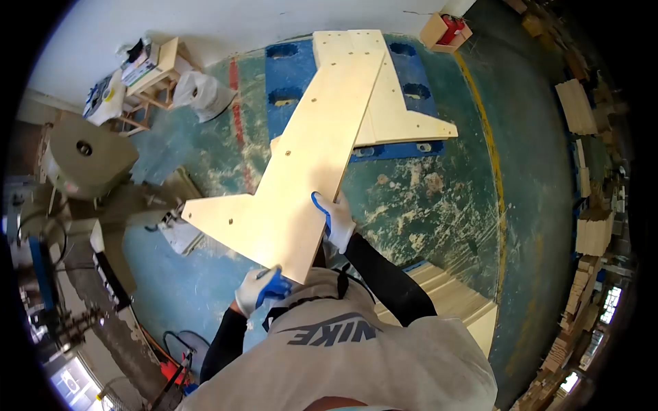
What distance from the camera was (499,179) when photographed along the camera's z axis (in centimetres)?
142.4

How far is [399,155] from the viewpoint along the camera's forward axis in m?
1.25

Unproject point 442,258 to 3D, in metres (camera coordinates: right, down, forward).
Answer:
(0.914, 0.391, 1.429)

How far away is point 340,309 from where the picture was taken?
15.89 inches

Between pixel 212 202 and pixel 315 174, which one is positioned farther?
pixel 212 202

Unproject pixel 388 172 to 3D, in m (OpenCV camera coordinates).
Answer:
(0.437, -0.249, 1.384)

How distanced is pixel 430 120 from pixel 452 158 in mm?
554

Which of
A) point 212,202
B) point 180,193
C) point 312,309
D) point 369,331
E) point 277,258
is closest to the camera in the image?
point 369,331

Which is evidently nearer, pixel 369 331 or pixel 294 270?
pixel 369 331

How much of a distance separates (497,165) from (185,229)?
2.60 m

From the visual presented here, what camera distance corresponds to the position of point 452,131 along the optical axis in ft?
3.39

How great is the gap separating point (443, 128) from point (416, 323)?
1135 millimetres

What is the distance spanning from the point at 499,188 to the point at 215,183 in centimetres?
238.5

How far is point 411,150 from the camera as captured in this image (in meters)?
1.23

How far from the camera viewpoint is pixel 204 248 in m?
1.31

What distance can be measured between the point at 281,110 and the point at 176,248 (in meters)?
1.23

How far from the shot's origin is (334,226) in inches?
17.55

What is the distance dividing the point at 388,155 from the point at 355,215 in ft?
1.47

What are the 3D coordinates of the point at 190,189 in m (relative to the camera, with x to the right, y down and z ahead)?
(-0.925, -0.134, 1.228)

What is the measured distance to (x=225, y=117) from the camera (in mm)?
1262

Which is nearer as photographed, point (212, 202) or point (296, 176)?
point (296, 176)

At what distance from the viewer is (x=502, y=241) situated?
1444 mm

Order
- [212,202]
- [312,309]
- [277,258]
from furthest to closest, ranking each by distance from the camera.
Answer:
1. [212,202]
2. [277,258]
3. [312,309]
